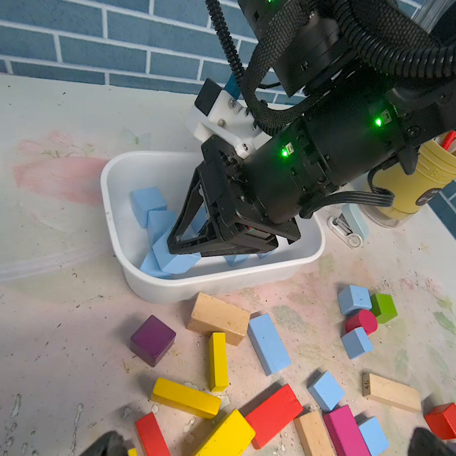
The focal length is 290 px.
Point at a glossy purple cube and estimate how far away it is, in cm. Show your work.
Location: (151, 340)
Edges: (137, 329), (166, 352)
Size in pixels = √((166 − 137)² + (352 − 329)²) = 37 px
Physical size ≈ 3.2 cm
Depth = focal length × physical size / size in pixels = 290 × 3.2 / 37 = 25.1 cm
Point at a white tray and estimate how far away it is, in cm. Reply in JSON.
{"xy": [134, 170], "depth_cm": 32.4}
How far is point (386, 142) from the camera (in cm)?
16.2
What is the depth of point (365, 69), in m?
0.157
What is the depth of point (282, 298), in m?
0.376
